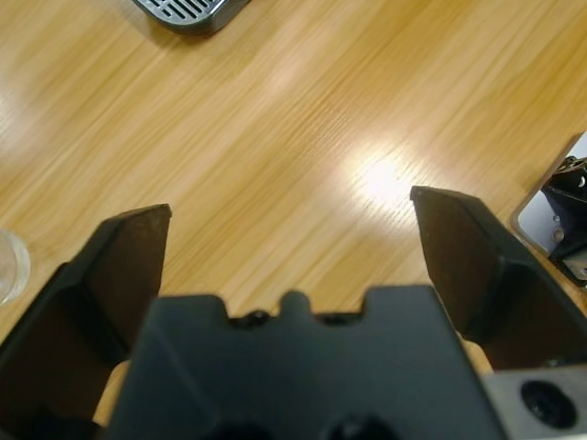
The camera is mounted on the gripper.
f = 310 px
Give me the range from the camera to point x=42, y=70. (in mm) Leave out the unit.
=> 255
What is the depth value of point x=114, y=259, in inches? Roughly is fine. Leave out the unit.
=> 3
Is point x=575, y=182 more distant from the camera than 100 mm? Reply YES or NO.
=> YES
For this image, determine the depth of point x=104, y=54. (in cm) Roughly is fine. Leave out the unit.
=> 26
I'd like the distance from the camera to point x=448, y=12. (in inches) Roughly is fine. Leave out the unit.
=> 11
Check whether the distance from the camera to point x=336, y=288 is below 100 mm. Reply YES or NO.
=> NO
